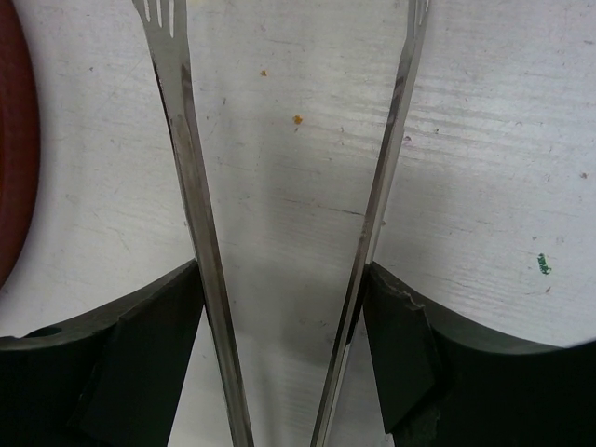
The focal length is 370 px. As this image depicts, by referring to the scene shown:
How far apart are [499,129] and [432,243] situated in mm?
49

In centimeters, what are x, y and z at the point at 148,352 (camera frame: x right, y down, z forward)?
(-4.0, 3.3, 9.6)

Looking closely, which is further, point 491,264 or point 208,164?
point 208,164

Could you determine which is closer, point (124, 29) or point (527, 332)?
point (527, 332)

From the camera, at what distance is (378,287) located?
0.122 meters

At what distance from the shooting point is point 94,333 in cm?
7.4

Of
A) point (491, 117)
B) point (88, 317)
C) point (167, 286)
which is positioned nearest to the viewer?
point (88, 317)

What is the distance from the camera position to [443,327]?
82mm

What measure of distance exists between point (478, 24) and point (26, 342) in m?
0.163

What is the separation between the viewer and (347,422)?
0.167 metres

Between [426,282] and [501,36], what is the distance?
0.313 ft

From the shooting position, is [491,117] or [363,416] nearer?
[491,117]

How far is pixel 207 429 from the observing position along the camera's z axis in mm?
187

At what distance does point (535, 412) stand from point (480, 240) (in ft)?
0.338

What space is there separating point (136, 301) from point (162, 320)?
0.036 ft

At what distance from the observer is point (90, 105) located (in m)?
0.175

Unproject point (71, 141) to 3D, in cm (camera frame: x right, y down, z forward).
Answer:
(-11.4, -4.4, 18.1)

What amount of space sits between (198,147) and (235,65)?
39 mm

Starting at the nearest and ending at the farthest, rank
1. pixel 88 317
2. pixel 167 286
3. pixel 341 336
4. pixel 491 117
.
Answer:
pixel 88 317
pixel 167 286
pixel 491 117
pixel 341 336

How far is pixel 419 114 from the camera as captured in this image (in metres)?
0.140

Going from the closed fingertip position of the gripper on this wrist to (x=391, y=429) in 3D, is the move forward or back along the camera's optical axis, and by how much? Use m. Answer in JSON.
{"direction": "back", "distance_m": 0.044}

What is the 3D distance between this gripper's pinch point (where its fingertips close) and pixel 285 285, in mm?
17

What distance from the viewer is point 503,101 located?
132 mm

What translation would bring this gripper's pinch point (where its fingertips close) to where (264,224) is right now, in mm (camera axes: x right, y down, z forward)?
(-9, -18, 13)

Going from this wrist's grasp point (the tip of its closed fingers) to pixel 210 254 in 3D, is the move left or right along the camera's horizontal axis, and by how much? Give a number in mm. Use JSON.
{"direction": "left", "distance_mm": 33}

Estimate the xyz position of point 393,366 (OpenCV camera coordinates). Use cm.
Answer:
(2.7, 3.9, 10.4)

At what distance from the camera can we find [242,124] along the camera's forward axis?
6.22 inches
